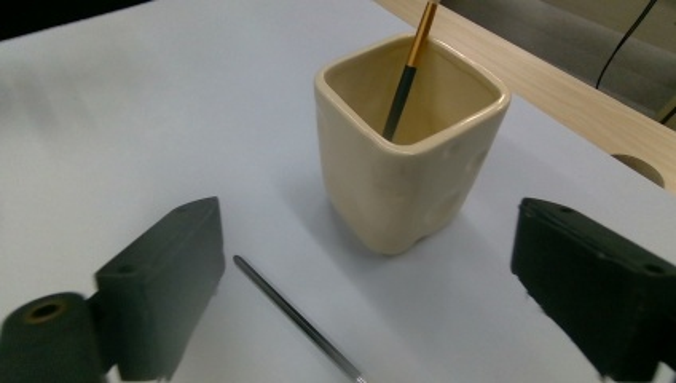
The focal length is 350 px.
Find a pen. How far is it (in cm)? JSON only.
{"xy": [292, 313], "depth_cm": 22.0}
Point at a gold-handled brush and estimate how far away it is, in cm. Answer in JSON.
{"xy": [416, 58], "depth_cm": 20.5}
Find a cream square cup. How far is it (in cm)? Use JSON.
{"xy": [397, 182], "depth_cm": 16.9}
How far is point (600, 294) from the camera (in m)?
0.071
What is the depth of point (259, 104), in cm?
34.2
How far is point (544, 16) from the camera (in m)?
1.594
